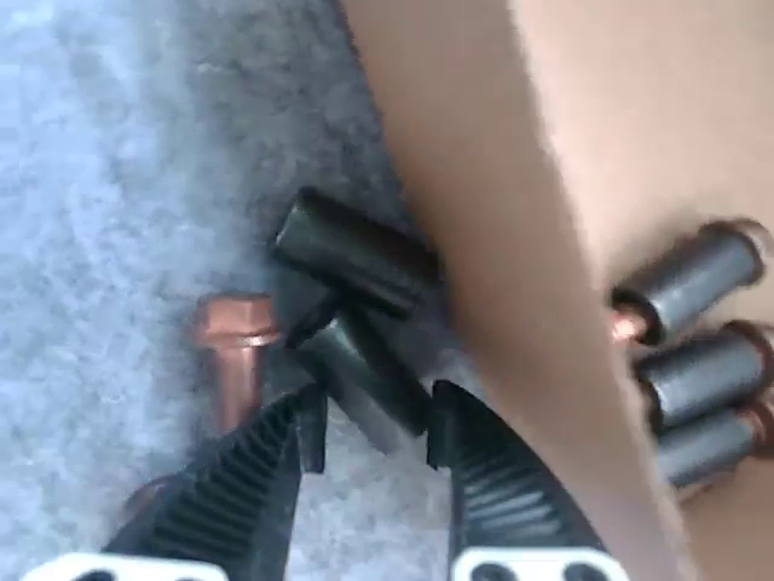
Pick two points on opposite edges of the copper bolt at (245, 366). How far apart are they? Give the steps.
Real size ≈ 2.3 cm
Edge pixels: (226, 296), (257, 407)
Apparent size = √((257 − 226)² + (407 − 296)²) = 115 px
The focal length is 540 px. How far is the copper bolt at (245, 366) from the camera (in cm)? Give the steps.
Depth = focal length × real size ÷ apparent size = 540 × 2.3 ÷ 115 = 10.8 cm
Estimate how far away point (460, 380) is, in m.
0.134
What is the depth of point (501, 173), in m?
0.084
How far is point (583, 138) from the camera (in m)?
0.136
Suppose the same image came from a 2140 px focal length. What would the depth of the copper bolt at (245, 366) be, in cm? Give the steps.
Depth = focal length × real size ÷ apparent size = 2140 × 2.3 ÷ 115 = 42.8 cm
